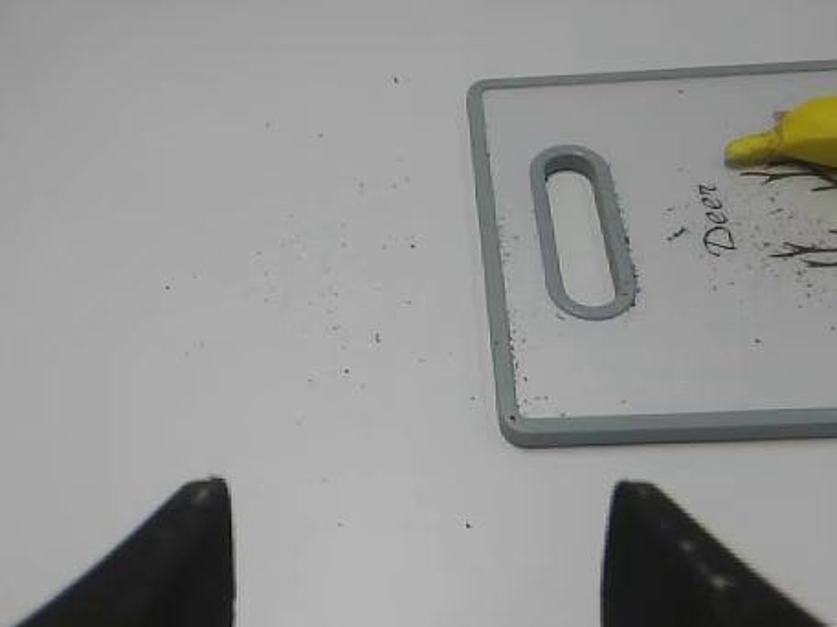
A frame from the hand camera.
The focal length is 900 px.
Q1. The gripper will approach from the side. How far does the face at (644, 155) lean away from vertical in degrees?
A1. 90°

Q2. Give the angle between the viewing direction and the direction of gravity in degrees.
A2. 37°

